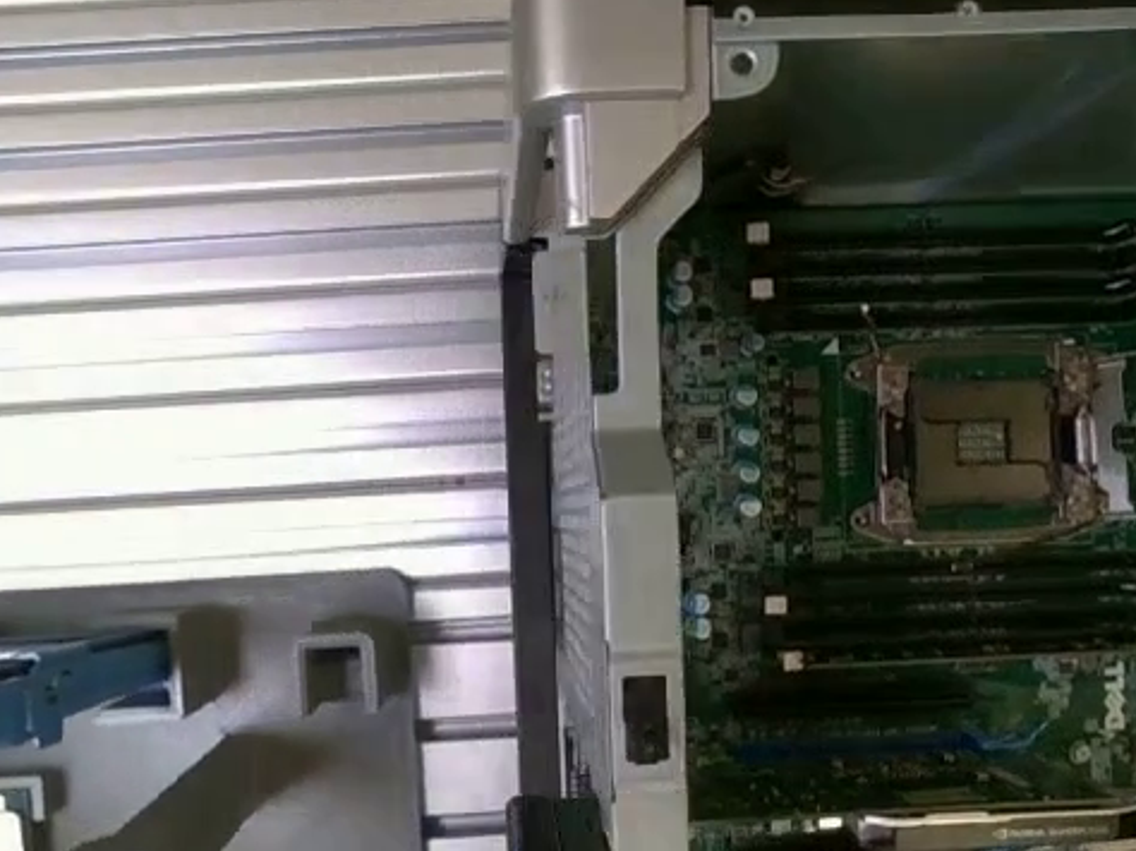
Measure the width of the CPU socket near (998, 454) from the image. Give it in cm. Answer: 8.6
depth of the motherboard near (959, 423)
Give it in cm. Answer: 35.8
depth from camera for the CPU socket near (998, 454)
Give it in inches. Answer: 14.1
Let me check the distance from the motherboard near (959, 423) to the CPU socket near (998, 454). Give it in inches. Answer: 0.7
